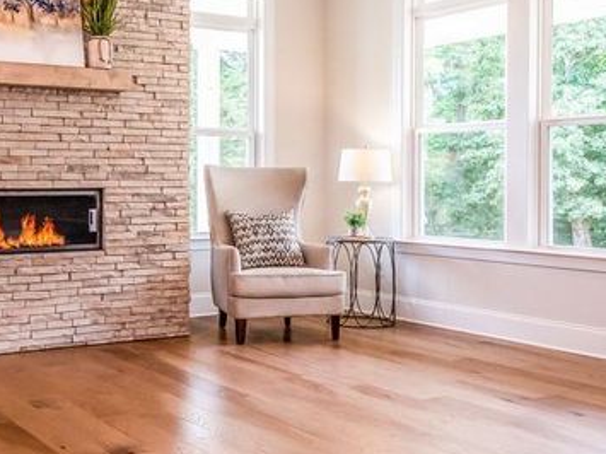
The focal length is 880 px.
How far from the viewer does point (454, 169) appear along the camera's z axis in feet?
20.8

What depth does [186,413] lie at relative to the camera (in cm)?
375

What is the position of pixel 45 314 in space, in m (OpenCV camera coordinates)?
(-1.53, 0.53, 5.06)

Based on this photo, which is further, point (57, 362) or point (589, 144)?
point (589, 144)

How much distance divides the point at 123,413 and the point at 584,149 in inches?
130

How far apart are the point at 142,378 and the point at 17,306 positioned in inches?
41.4

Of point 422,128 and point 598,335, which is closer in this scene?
point 598,335

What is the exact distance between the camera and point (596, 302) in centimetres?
545

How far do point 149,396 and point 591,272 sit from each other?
2.80 metres

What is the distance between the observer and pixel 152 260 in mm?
5557

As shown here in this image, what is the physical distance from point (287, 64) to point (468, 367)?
2.99 metres

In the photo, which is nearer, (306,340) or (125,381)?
(125,381)

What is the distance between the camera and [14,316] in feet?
16.2

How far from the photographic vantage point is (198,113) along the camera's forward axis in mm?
6512

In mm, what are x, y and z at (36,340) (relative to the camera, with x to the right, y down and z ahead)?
(-1572, 673, 5030)

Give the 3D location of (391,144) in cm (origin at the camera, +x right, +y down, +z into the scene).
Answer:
(61, -61, 662)

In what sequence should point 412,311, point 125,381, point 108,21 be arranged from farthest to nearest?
point 412,311 → point 108,21 → point 125,381

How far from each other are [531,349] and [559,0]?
213 cm

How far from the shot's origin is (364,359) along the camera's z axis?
503 centimetres

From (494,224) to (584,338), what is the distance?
979mm

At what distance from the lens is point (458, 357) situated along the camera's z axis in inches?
205

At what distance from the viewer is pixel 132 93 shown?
5.42m

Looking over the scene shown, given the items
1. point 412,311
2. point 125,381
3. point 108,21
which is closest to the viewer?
point 125,381
